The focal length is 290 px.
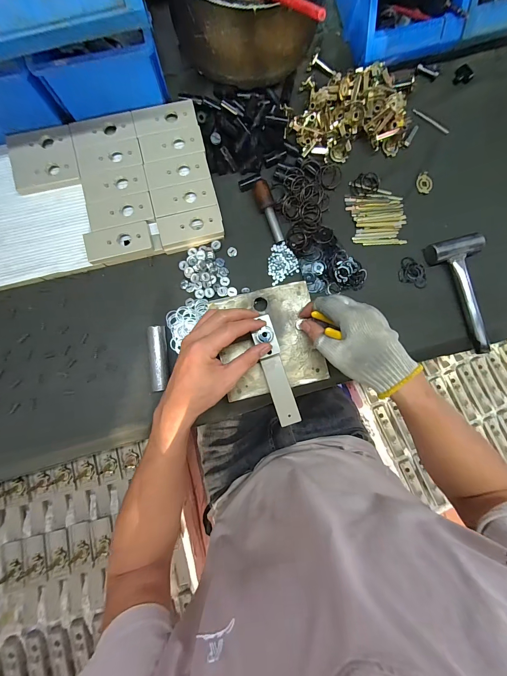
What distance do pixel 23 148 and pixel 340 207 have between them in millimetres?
484

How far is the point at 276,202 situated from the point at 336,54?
278 millimetres

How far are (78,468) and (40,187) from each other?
53.6 cm

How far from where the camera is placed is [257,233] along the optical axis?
0.450 metres

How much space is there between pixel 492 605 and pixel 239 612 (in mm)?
198

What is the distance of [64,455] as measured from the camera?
1.389 ft

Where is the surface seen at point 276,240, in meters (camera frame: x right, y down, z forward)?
(0.036, -0.150, 0.441)

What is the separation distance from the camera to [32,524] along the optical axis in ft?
2.066

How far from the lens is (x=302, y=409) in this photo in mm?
545

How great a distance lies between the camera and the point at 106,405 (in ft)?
1.400

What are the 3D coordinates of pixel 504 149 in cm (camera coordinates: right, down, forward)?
(41.4, -31.0, 47.2)

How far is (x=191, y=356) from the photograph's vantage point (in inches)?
12.67

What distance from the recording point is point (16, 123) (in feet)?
1.520

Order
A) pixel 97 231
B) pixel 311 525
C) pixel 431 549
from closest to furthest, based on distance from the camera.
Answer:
pixel 431 549 → pixel 311 525 → pixel 97 231

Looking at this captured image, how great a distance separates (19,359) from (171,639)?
1.316ft

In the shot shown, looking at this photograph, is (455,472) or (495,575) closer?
(495,575)

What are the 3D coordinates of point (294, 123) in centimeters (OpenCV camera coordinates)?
(6.4, -33.3, 44.7)

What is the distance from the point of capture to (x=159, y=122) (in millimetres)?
433

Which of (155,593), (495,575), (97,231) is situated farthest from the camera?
(97,231)

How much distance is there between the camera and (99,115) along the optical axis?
17.19 inches

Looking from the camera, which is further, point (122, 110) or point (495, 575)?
point (122, 110)

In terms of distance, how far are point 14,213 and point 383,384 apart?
567 millimetres

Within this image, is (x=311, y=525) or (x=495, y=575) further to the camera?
(x=311, y=525)
